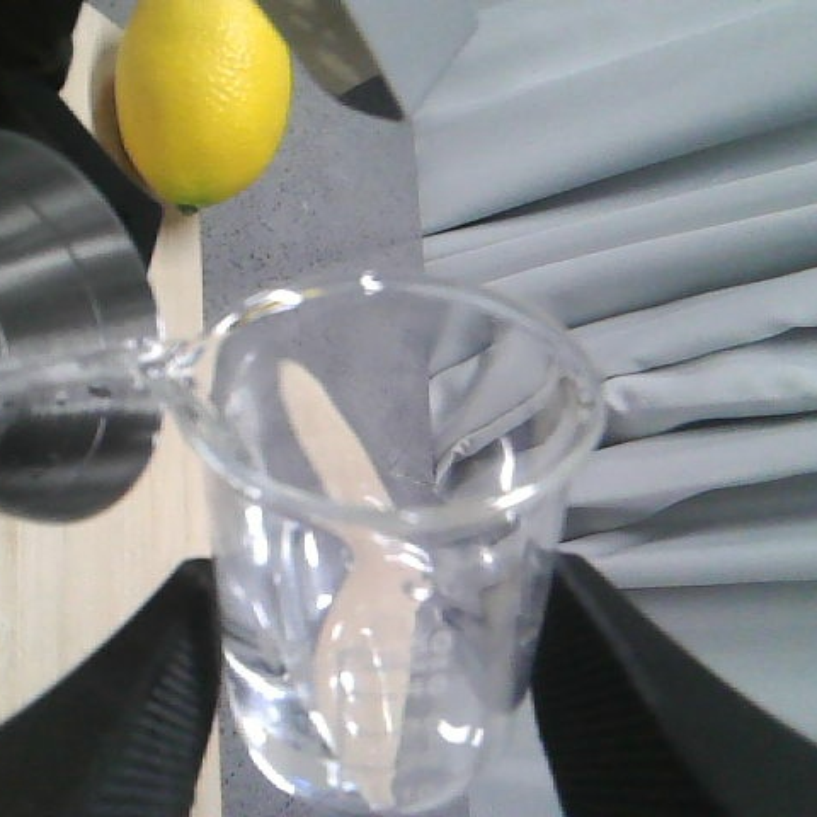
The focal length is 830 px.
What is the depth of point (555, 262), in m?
0.62
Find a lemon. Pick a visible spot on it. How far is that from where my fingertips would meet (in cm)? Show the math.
Where the fingertips would meet: at (393, 616), depth: about 11.7 cm
Lemon: at (203, 68), depth: about 28.1 cm
Ahead = object depth - fingertip depth = 28.1 - 11.7 = 16.4 cm
Right of the fingertips: about -6.3 cm
Down from the fingertips: about -13.9 cm
Total distance = sqrt(ahead^2 + right^2 + down^2) = sqrt(16.4^2 + (-6.3)^2 + (-13.9)^2) = 22.4 cm
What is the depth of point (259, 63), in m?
0.29
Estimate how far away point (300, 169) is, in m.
0.49
